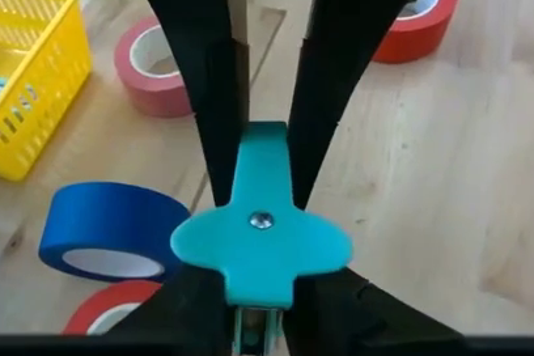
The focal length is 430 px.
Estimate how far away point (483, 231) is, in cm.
19.0
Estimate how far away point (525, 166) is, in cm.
20.1
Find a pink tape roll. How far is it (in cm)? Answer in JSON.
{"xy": [156, 90], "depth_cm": 22.7}
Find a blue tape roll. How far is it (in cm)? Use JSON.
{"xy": [113, 220], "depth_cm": 15.5}
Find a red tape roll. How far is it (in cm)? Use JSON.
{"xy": [412, 39], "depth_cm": 22.6}
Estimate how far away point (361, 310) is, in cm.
6.4
